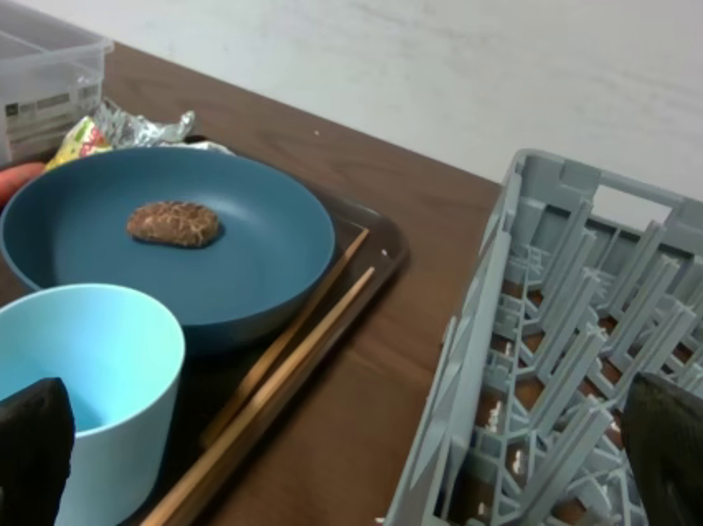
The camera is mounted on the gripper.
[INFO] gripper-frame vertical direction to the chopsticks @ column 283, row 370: down
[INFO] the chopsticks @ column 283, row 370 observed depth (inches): 12
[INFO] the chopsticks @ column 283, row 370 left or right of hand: left
